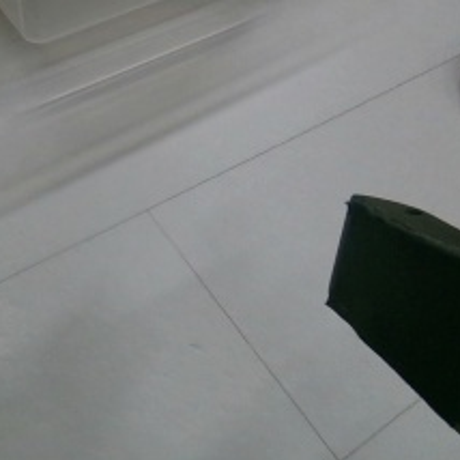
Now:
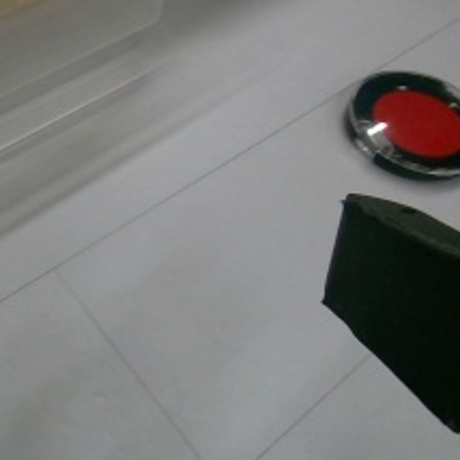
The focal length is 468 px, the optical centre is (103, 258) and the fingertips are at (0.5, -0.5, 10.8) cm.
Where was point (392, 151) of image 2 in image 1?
out of view
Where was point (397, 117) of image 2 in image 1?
out of view
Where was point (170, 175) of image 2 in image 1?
[273, 125]
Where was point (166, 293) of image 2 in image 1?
[270, 245]
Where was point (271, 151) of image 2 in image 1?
[385, 109]
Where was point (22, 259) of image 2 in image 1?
[112, 197]
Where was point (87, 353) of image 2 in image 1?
[182, 300]
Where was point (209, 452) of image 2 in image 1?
[321, 420]
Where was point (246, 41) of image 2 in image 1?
out of view
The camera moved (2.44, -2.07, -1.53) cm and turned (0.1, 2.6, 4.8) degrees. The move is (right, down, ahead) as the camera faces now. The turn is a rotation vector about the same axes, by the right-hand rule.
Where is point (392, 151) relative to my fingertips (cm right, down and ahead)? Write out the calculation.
In image 1: out of view, so can't triangulate
Depth by eye ≈ 19.9 cm
Right of the camera = (x - centre x) × depth / focal length = (392 - 103) × 19.9 / 468 = 12.3 cm
Down from the camera = (y - centre y) × depth / focal length = (151 - 258) × 19.9 / 468 = -4.5 cm
From the fingertips = (right, down, depth) - fingertips = (12.3, -4.5, 19.9) - (0.5, -0.5, 10.8) = (11.8, -4.0, 9.1) cm
Between the fingers? no
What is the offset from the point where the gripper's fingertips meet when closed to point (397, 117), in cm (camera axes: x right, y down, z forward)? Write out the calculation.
In image 1: out of view, so can't triangulate
Depth by eye ≈ 20.9 cm
Right of the camera ≈ 13.3 cm
Down from the camera ≈ -6.4 cm
From the fingertips = (right, down, depth) - fingertips = (13.3, -6.4, 20.9) - (0.5, -0.5, 10.8) = (12.8, -5.9, 10.1) cm
Between the fingers? no
